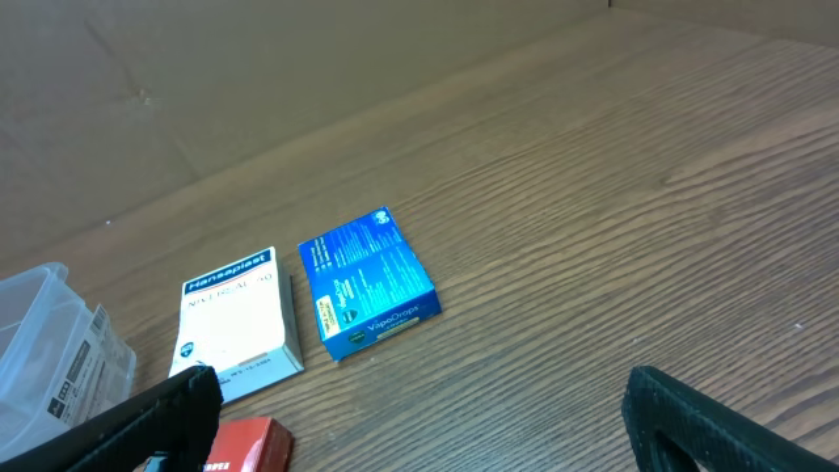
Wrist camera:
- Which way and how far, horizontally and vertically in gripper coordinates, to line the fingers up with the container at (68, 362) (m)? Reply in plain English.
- You'd move 0.222 meters left and 0.115 meters down.
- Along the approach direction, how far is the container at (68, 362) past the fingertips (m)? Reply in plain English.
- Looks like 0.137 meters.
